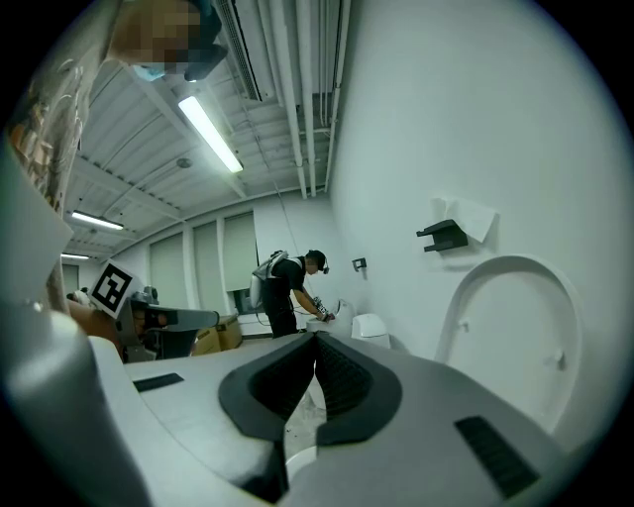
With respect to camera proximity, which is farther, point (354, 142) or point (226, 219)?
point (226, 219)

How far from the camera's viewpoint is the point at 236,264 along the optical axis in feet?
9.748

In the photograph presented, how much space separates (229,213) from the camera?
3.133 meters

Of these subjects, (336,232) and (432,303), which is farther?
(336,232)

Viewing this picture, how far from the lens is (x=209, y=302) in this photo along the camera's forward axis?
2846 mm

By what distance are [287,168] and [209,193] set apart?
67.75 inches

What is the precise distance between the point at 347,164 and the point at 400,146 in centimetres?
106.2

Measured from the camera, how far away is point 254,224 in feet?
10.229

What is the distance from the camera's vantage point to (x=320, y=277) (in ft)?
9.116

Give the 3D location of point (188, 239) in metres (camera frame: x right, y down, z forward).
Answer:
(-3.045, -0.385, 2.962)

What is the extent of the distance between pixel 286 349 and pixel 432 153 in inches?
31.11

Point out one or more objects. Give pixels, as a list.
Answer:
- raised seat (514,326)

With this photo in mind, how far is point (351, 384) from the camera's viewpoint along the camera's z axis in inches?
2.53

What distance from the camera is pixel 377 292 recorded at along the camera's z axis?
4.371ft

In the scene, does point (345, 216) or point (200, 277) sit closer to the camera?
point (345, 216)

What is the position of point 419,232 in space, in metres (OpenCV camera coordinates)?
(0.442, -0.096, 0.546)

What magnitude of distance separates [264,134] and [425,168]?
2098 mm

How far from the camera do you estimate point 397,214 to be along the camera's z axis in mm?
840
